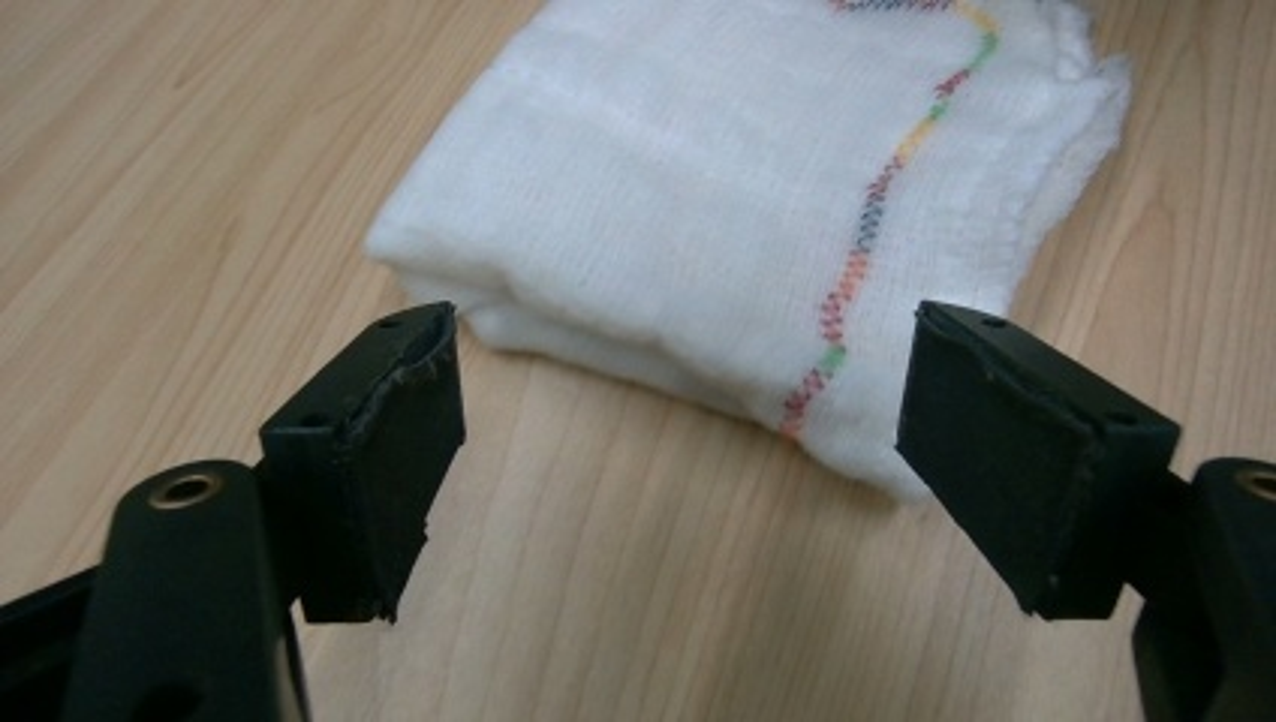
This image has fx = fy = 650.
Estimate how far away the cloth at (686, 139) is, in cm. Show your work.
Physical span ≈ 12.2 cm
Endpoints: (490, 66), (1023, 265)
Apparent span = √((1023 - 490)² + (265 - 66)²) = 569 px
Distance from the camera = focal length · physical span / apparent span = 650 · 12.2 / 569 = 13.9 cm
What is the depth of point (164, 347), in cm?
17.9
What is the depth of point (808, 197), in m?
0.135
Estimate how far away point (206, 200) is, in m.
0.201
